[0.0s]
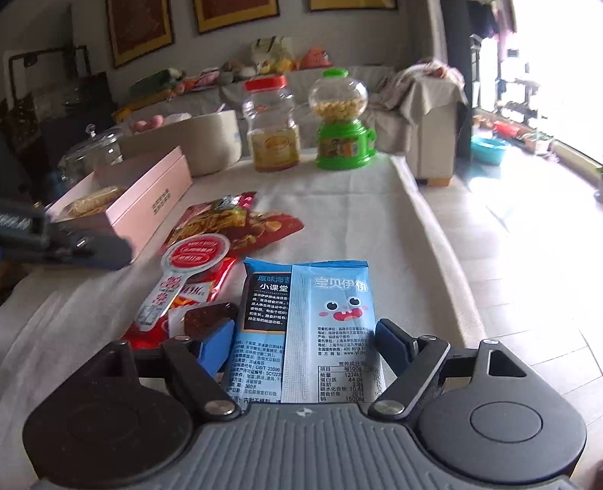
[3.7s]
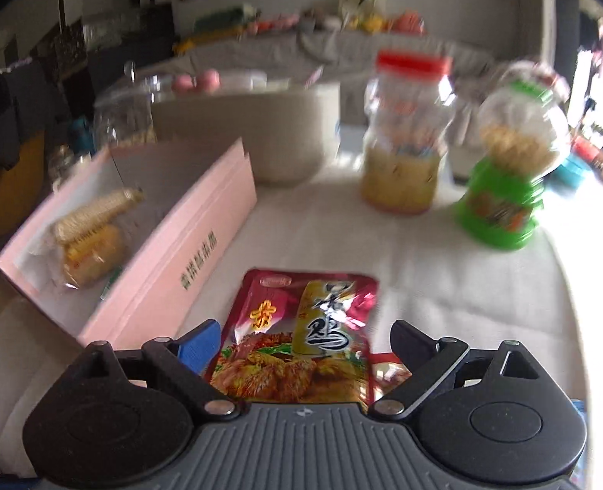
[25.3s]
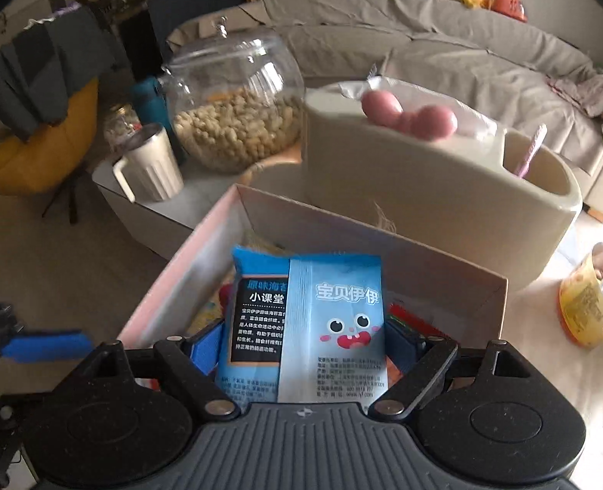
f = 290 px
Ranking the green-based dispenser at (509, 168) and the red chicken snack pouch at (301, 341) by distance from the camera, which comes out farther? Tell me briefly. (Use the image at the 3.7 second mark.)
The green-based dispenser, it's more distant.
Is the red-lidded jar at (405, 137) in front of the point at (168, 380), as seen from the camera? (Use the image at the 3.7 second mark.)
No.
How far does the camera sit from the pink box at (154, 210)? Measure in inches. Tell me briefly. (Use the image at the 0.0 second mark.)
The pink box at (154, 210) sits about 12.8 inches away.
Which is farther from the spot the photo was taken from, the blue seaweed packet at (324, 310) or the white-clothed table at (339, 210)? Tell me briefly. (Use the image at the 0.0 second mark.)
The more distant is the white-clothed table.
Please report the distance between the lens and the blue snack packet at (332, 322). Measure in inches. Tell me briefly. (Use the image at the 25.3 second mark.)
Around 5.0 inches.
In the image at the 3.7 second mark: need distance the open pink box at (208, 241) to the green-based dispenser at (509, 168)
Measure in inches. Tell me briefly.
Around 10.1 inches.
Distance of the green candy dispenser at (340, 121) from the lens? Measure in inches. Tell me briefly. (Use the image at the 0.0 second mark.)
Roughly 15.3 inches from the viewpoint.
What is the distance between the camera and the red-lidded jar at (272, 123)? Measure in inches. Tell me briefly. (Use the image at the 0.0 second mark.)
About 16.0 inches.
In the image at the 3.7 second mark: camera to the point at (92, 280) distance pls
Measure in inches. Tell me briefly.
I'd estimate 8.2 inches.
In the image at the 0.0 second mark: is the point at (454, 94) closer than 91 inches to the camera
Yes.
